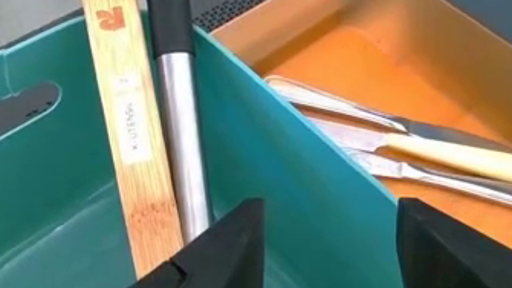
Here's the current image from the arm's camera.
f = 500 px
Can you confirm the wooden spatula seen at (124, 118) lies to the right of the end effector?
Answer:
no
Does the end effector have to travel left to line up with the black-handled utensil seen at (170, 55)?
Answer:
yes
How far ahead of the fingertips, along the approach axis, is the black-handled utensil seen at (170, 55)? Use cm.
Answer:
12.5 centimeters
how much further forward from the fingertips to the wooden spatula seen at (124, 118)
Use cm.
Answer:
10.1 centimeters
